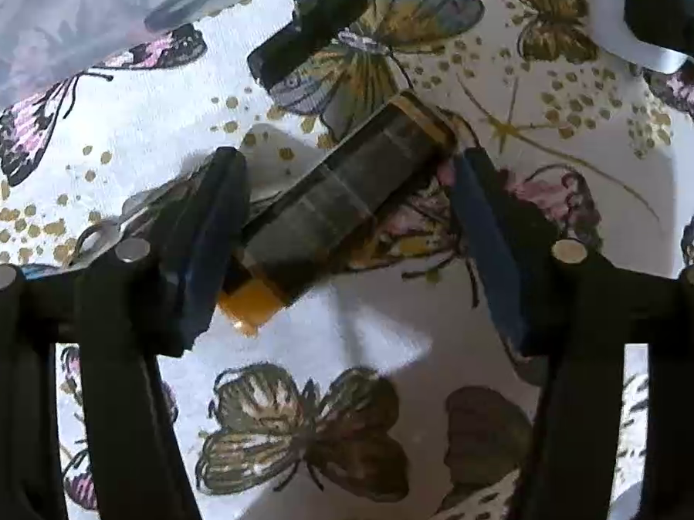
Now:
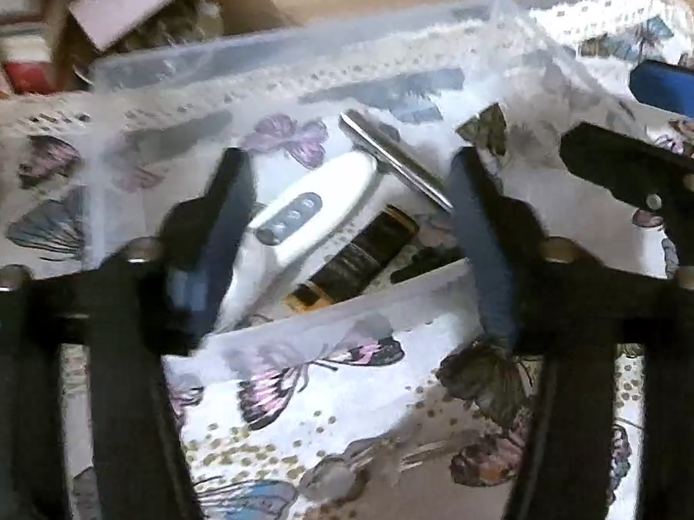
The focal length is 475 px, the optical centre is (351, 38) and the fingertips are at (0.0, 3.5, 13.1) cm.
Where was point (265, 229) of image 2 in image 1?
out of view
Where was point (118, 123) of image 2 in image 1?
out of view
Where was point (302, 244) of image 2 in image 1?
out of view
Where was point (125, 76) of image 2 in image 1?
out of view
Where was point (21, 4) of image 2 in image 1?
out of view
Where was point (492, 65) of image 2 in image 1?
out of view
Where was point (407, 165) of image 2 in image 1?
out of view
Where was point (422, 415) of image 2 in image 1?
[236, 143]
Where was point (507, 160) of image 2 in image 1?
out of view
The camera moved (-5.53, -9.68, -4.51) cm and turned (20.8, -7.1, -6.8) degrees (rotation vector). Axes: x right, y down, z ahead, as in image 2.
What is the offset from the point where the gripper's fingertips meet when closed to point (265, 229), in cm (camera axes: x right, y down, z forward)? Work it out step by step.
Match in image 1: out of view, so can't triangulate
Depth ≈ 21.3 cm
Right of the camera ≈ -4.1 cm
Down from the camera ≈ 9.2 cm
Offset = (right, down, depth) - fingertips = (-4.1, 9.2, 21.3) - (0.0, 3.5, 13.1) = (-4.1, 5.7, 8.2) cm
Between the fingers? no
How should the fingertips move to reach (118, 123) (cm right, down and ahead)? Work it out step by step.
Match in image 1: out of view, so can't triangulate
Depth ≈ 25.5 cm
Right of the camera ≈ -13.9 cm
Down from the camera ≈ 5.0 cm
Offset = (right, down, depth) - fingertips = (-13.9, 5.0, 25.5) - (0.0, 3.5, 13.1) = (-13.9, 1.5, 12.4) cm
Between the fingers? no
